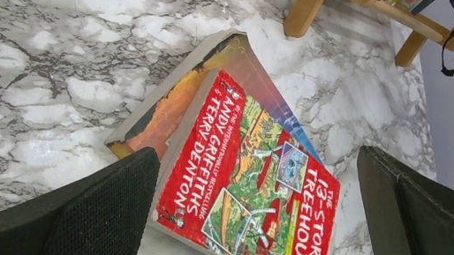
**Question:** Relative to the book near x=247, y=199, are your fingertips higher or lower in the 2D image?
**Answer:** higher

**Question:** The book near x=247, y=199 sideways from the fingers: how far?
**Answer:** 1.5 cm left

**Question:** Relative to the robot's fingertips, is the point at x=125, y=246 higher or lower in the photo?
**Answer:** lower

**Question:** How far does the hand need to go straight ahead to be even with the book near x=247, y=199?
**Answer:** ~6.0 cm

